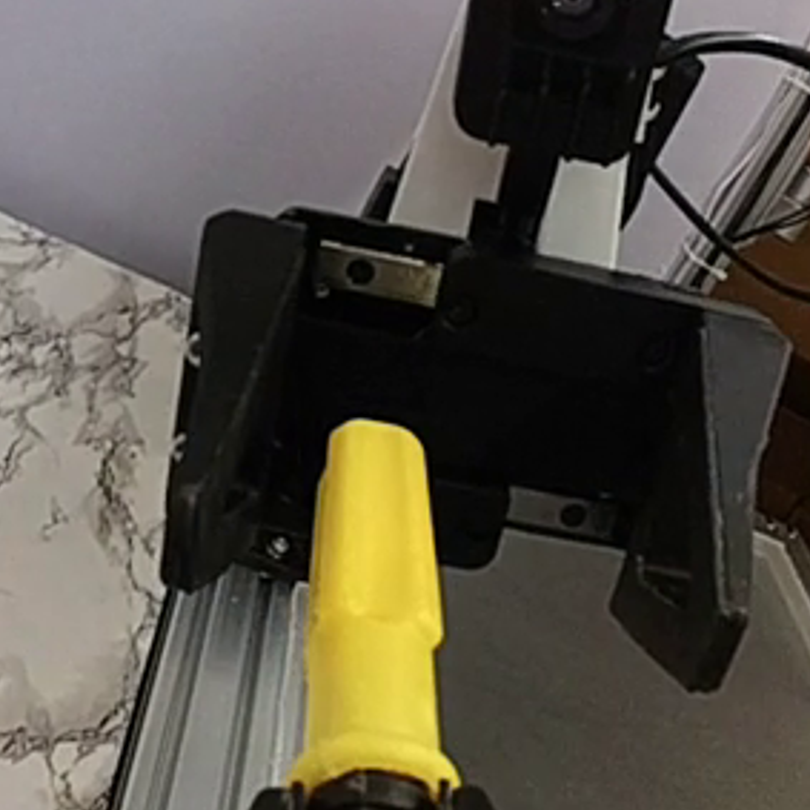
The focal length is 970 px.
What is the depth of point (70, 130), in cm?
72.2
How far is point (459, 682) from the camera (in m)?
0.499
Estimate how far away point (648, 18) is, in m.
0.170
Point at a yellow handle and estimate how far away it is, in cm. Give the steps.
Location: (379, 619)
Endpoints: (311, 604), (443, 607)
Span in the image = √((443 − 311)² + (607 − 604)²) = 132 px
Physical span ≈ 1.6 cm
Distance from the camera = focal length × physical span ÷ span in the image = 970 × 1.6 ÷ 132 = 11.8 cm
